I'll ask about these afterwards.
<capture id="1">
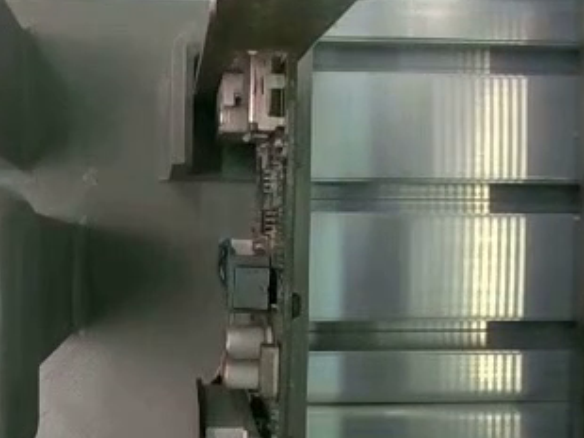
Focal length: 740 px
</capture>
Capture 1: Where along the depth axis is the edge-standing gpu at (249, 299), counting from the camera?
around 13.6 cm

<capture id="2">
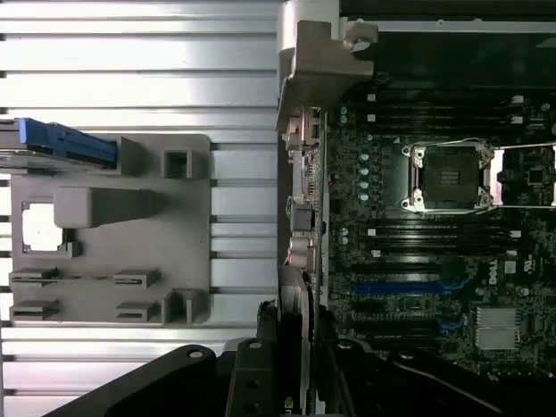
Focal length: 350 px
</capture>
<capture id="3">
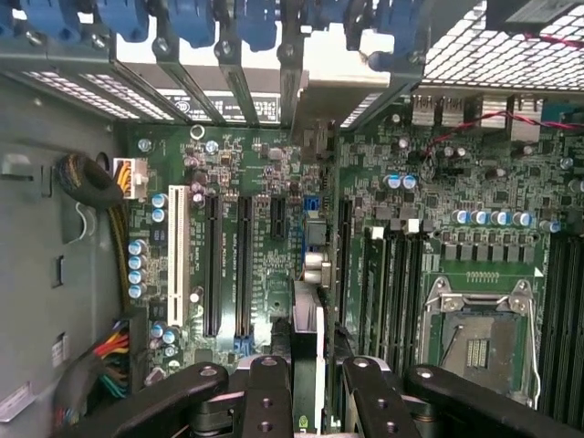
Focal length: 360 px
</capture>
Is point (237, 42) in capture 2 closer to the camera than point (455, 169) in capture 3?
no

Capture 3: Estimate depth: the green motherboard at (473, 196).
around 23.2 cm

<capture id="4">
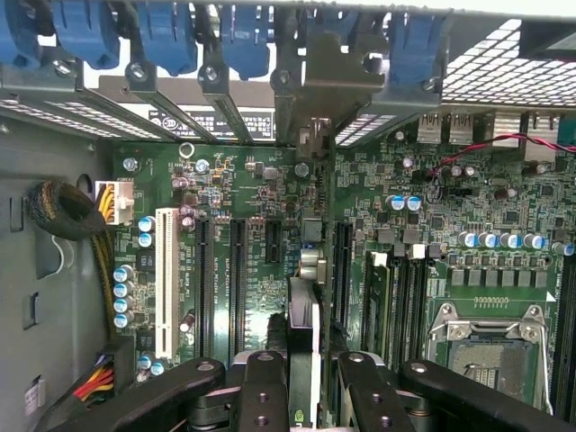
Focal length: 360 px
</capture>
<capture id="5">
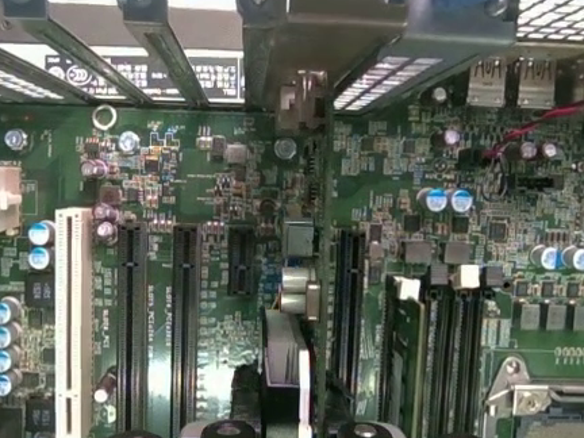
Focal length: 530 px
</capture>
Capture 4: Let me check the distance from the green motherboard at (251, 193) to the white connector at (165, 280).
around 7.0 cm

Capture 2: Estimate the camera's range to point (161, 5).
around 38.2 cm

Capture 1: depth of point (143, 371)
around 20.0 cm

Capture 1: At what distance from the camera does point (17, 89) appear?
around 17.9 cm

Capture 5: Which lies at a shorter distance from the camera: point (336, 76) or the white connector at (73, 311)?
point (336, 76)

